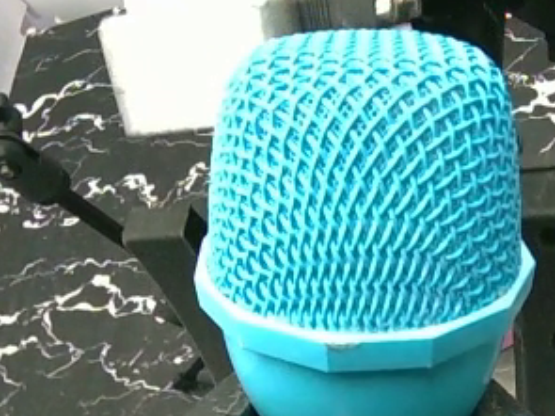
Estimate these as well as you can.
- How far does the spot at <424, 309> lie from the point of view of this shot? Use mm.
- 95 millimetres
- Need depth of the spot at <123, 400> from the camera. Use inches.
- 25.1 inches
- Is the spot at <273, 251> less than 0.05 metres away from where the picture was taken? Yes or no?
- no
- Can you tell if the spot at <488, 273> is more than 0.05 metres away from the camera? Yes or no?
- yes
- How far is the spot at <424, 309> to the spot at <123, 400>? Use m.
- 0.583 metres
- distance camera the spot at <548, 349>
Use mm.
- 179 millimetres
